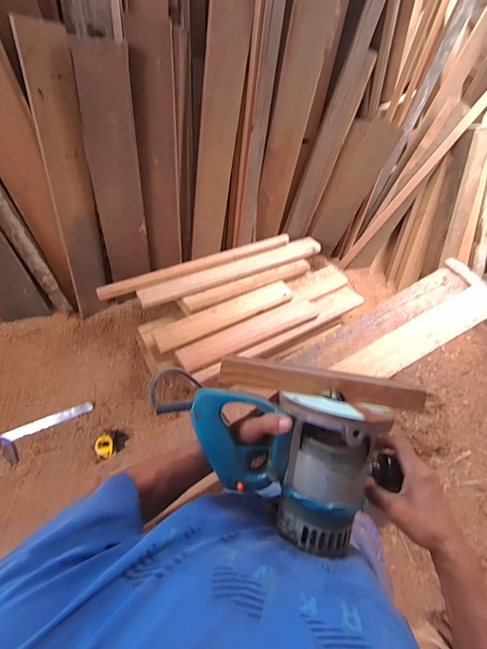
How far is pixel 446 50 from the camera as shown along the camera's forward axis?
97.9 centimetres

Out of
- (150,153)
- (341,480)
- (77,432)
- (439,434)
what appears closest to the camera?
(341,480)

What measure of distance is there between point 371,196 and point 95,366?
1.220 m

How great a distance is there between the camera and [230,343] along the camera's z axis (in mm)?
1000

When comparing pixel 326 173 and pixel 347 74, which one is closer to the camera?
pixel 347 74

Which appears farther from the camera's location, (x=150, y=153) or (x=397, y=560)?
(x=397, y=560)

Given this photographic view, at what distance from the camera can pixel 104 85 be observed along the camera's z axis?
77.0cm

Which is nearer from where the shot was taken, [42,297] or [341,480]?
[341,480]

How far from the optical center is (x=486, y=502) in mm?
1205

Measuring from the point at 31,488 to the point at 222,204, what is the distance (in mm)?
1087

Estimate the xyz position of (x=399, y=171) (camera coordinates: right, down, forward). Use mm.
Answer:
(620, -612, 1257)

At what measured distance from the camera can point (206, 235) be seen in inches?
45.28

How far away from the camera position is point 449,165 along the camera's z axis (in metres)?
1.228

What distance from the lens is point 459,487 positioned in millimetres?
1236

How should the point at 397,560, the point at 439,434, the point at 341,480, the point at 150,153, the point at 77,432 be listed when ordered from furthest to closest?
the point at 439,434, the point at 397,560, the point at 77,432, the point at 150,153, the point at 341,480

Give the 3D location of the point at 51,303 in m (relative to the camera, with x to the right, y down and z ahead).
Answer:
(-0.667, -0.072, 1.098)

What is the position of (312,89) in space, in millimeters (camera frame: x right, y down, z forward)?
(204, -696, 935)

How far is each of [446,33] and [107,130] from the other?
1034 millimetres

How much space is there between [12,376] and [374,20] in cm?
153.0

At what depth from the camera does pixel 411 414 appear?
1346mm

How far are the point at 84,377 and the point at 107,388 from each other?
0.298ft

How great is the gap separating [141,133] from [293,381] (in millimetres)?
816

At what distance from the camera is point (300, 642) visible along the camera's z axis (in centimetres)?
23.1
